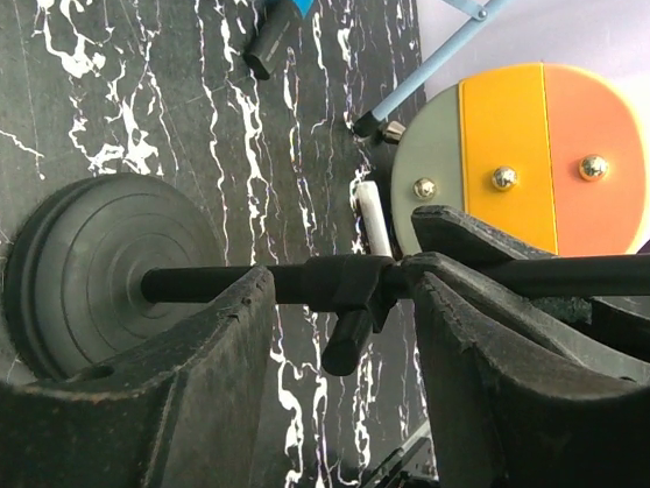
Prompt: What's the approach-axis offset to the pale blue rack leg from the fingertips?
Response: 30.8 centimetres

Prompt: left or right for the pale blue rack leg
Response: right

